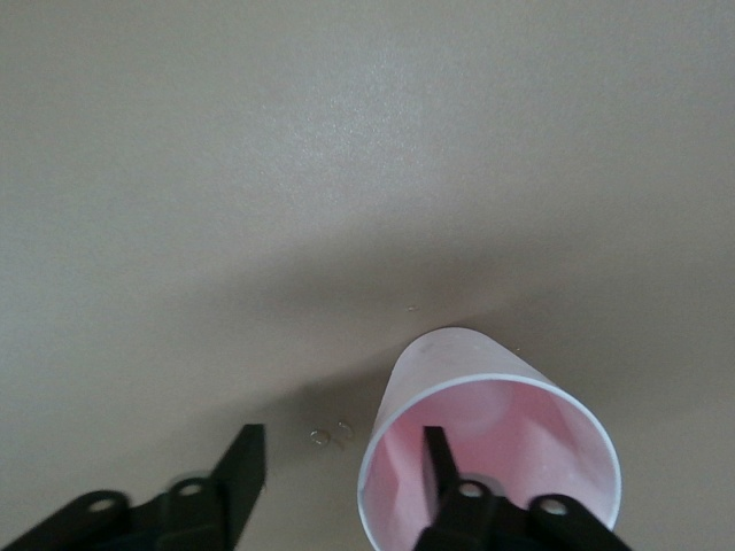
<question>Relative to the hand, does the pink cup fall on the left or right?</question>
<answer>right</answer>
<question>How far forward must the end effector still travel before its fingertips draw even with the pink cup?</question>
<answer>2.5 cm</answer>
